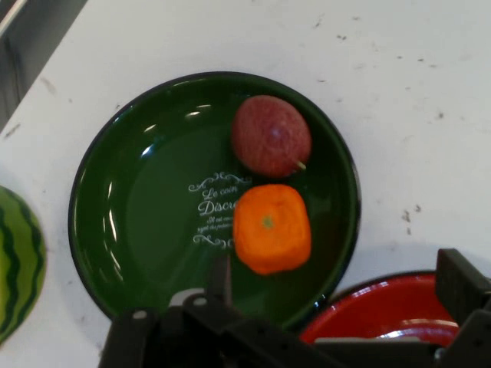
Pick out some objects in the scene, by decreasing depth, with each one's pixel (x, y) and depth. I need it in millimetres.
green plate: [154, 194], 392 mm
green striped watermelon: [22, 248], 360 mm
dark red fruit: [270, 136], 339 mm
orange fruit: [271, 231], 320 mm
red plate: [407, 304], 319 mm

